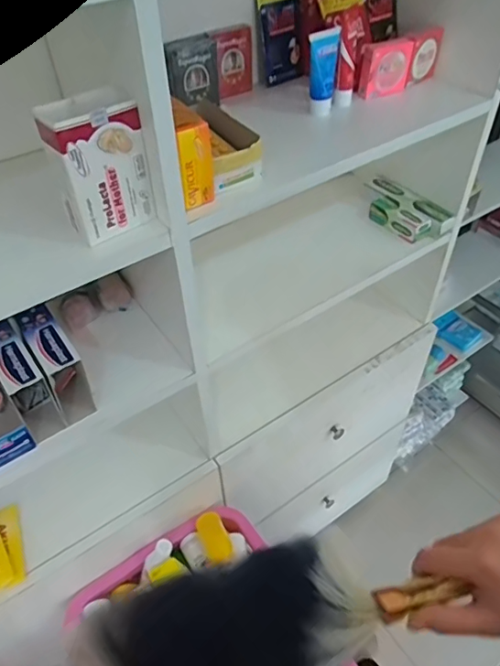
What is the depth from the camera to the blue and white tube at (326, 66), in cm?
64.7
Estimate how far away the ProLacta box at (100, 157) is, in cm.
47.5
